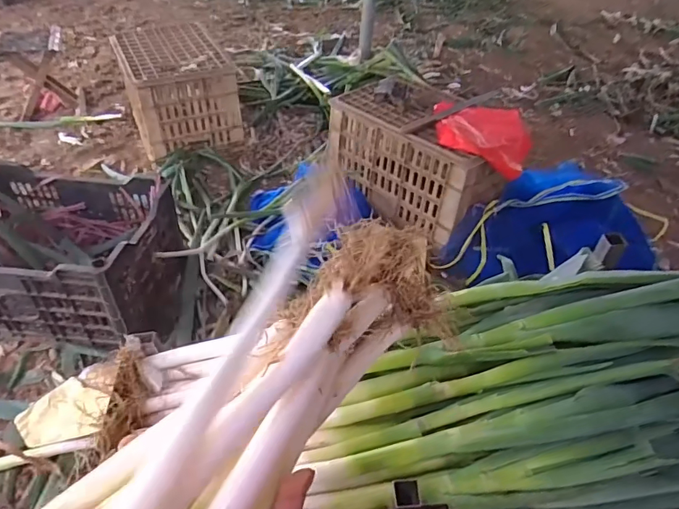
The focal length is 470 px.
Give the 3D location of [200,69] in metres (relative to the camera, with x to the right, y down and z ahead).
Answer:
(-0.437, -0.582, 1.466)

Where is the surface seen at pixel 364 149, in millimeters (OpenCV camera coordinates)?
(71, -302, 1343)

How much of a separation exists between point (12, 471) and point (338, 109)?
1.112 m

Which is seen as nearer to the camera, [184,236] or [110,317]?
[110,317]

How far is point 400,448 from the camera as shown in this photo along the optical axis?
1.799 ft

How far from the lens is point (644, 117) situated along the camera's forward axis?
6.934 ft

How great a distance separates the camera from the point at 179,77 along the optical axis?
1432 millimetres

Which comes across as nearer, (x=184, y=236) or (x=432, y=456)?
(x=432, y=456)

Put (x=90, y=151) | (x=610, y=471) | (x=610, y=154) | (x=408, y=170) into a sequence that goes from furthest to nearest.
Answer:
1. (x=610, y=154)
2. (x=90, y=151)
3. (x=408, y=170)
4. (x=610, y=471)

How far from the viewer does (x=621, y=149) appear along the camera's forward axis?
187.2cm

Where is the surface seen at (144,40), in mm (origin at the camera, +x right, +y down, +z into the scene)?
(-682, -751, 1634)

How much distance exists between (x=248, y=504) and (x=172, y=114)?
1.418 meters

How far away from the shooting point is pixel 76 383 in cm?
90.1

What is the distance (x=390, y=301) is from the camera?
1.363 ft

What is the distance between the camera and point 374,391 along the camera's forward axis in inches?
23.75

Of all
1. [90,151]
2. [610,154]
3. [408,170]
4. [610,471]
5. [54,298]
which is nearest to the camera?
[610,471]

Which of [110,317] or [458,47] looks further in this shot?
[458,47]

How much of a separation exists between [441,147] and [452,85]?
1253 mm

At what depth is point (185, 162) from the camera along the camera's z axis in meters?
1.561

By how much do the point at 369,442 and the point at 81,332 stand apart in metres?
0.756

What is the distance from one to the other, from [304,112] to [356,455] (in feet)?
5.072

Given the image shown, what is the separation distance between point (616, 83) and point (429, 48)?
95.0cm

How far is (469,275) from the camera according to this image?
3.905ft
